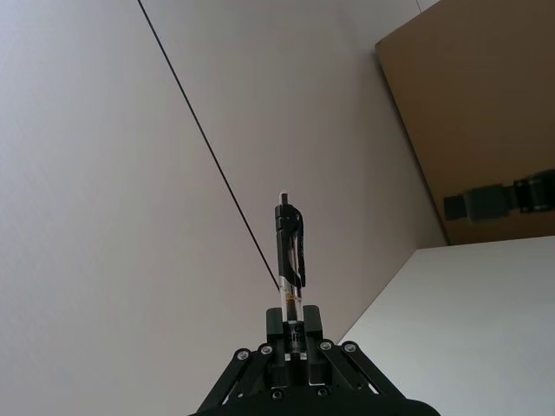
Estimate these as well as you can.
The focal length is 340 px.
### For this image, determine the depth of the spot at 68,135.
Along the camera's viewing axis, the spot at 68,135 is 415 millimeters out.

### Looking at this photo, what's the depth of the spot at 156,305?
The camera sees the spot at 156,305 at a depth of 443 millimeters.

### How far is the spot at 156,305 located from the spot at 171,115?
The vector from the spot at 156,305 to the spot at 171,115 has a length of 272 millimeters.

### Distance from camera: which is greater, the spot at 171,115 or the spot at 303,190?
Comparing the spot at 303,190 and the spot at 171,115, the more distant object is the spot at 303,190.

